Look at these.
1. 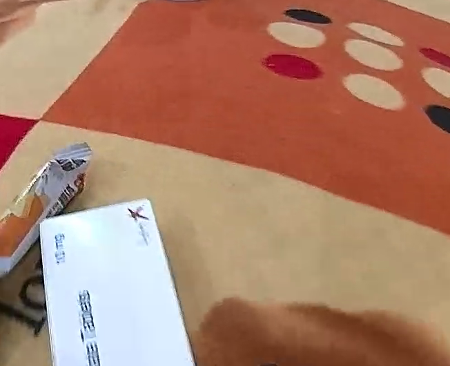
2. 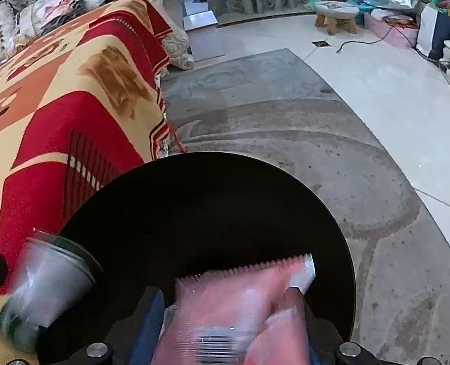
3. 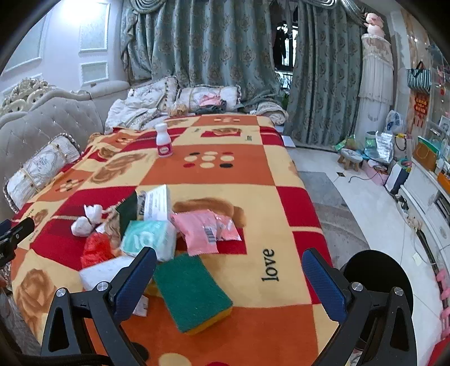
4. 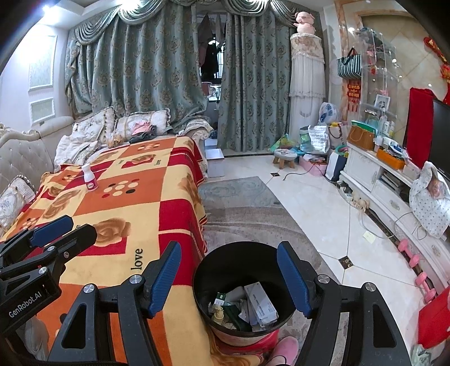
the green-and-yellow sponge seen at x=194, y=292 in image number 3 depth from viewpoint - 176 mm
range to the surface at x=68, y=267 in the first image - 122 mm
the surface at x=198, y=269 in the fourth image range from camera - 301 mm
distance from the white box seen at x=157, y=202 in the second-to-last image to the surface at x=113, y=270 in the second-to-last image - 147 mm
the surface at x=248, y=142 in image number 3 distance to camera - 622 mm
